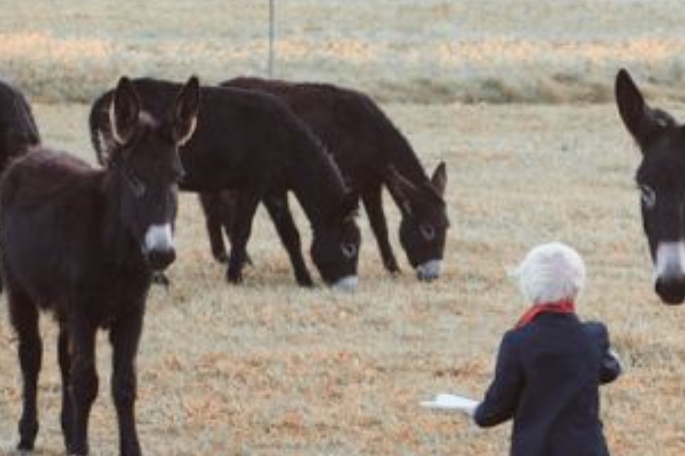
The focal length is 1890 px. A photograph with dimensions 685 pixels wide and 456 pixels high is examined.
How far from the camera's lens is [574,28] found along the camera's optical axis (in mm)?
47996

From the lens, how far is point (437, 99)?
114ft

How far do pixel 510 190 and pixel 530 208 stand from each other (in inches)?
69.4

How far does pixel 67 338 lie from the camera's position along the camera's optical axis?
10.5 m

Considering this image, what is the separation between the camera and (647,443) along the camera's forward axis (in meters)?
11.0

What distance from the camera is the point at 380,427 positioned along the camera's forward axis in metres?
11.3

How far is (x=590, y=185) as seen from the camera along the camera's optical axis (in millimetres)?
23594

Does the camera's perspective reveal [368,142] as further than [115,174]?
Yes

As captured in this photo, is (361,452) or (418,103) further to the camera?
(418,103)

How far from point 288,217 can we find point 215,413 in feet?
19.0

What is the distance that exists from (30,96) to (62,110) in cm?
203

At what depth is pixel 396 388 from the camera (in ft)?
40.7

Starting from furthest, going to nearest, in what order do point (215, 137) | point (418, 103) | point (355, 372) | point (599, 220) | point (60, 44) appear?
point (60, 44), point (418, 103), point (599, 220), point (215, 137), point (355, 372)

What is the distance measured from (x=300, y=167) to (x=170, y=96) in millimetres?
1345

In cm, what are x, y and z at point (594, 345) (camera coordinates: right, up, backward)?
(94, -44, -702)

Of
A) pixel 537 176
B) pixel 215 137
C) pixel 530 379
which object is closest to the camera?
pixel 530 379

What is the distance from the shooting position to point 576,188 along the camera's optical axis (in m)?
23.3

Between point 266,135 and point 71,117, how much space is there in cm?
1452

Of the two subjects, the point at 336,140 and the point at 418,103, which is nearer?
the point at 336,140

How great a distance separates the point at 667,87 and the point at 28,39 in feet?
46.6

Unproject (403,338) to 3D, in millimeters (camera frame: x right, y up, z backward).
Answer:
(459, -839, -14334)

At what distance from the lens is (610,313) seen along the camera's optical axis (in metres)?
15.0

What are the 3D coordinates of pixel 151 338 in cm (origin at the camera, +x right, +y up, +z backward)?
(-143, -83, -1415)
